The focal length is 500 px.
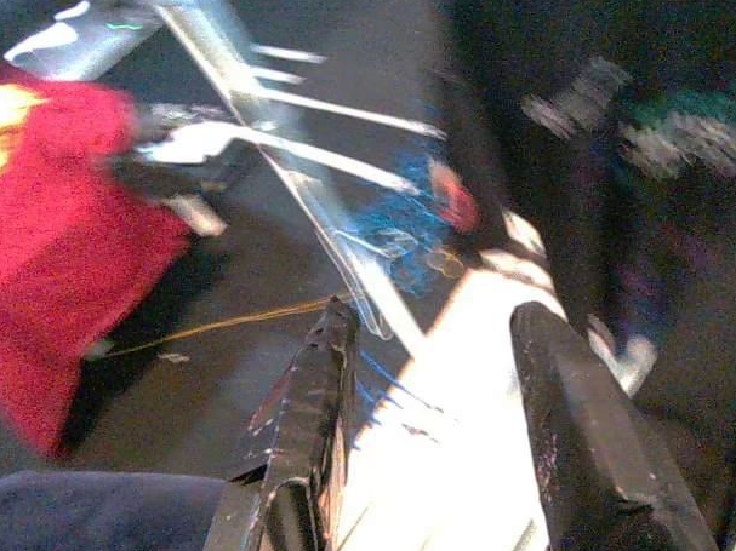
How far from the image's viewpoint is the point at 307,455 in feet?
0.218

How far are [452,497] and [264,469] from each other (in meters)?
0.914

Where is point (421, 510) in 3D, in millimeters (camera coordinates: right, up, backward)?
(97, -427, -886)

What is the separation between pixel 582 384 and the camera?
74 millimetres

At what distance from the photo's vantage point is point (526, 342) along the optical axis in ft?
0.305

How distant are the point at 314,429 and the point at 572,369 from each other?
0.136ft

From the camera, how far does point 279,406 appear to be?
73 mm

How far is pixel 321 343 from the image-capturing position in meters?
0.089

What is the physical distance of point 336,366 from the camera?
8.3cm

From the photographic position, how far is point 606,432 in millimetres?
66

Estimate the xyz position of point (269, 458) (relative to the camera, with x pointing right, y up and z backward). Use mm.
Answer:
(-13, -24, -65)

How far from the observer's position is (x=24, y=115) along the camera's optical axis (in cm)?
100.4

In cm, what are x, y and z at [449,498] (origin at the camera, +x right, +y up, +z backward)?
(14.7, -40.3, -88.1)

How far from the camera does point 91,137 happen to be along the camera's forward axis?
0.936 metres
